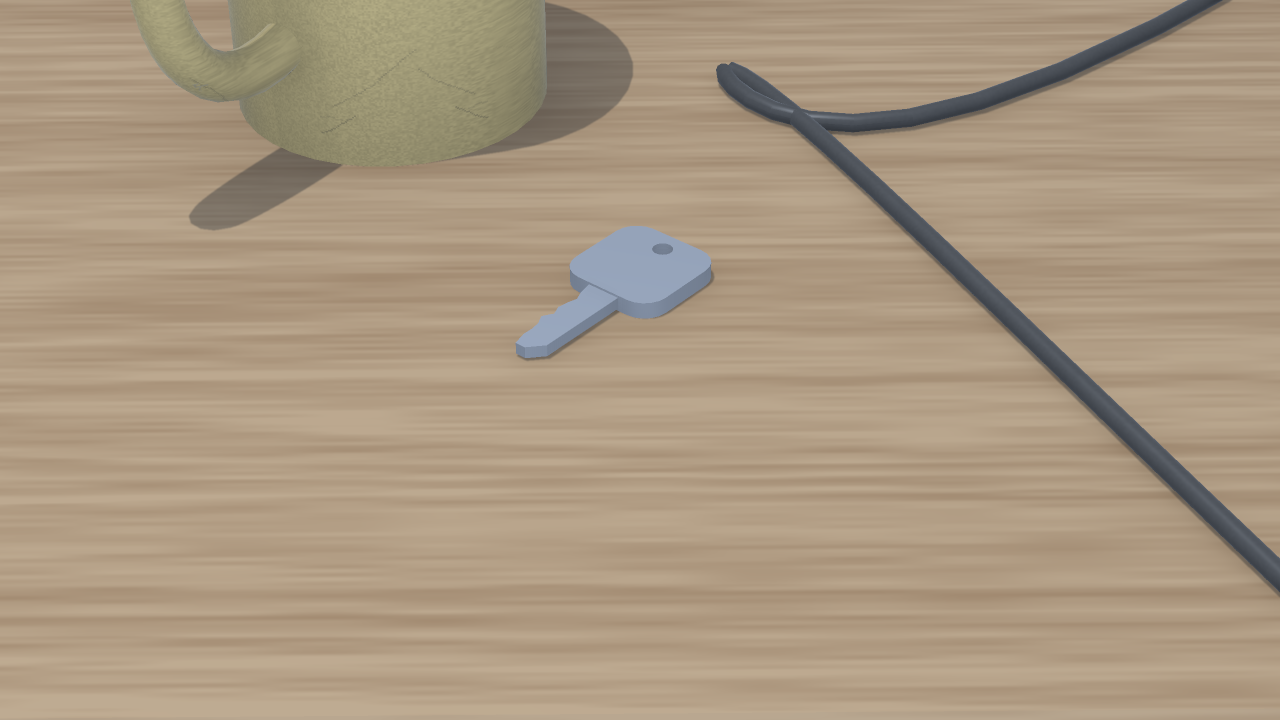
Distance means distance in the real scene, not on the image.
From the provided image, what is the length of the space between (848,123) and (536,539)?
144 mm

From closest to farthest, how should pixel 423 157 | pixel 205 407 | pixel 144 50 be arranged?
pixel 205 407
pixel 423 157
pixel 144 50

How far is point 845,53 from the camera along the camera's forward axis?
52.0 centimetres

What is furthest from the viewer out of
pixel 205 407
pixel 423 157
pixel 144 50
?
pixel 144 50

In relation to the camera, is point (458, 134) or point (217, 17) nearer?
point (458, 134)

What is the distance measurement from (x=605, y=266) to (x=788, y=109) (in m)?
0.07

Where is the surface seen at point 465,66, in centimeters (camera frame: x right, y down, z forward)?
(-3.5, -5.9, 47.4)

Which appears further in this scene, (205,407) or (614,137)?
(614,137)

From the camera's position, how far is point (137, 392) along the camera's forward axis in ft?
1.37

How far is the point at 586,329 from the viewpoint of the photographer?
433 mm

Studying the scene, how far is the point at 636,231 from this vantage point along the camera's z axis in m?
0.45

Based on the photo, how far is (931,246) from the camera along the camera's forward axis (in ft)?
1.48

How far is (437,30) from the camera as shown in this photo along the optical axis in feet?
1.53

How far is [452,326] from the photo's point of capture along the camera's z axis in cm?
43.4

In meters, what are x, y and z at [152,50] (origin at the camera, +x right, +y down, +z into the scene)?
(-0.091, -0.058, 0.441)

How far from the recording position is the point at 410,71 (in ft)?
1.54

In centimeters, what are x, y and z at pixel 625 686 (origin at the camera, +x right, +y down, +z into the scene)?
(-0.2, 4.9, 35.7)

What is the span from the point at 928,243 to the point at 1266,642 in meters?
0.12

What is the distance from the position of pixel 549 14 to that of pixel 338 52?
81mm

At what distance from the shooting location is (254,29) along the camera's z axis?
1.560ft

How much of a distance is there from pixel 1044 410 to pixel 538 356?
9.1cm

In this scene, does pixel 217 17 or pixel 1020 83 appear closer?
pixel 1020 83

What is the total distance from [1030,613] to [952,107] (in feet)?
0.51
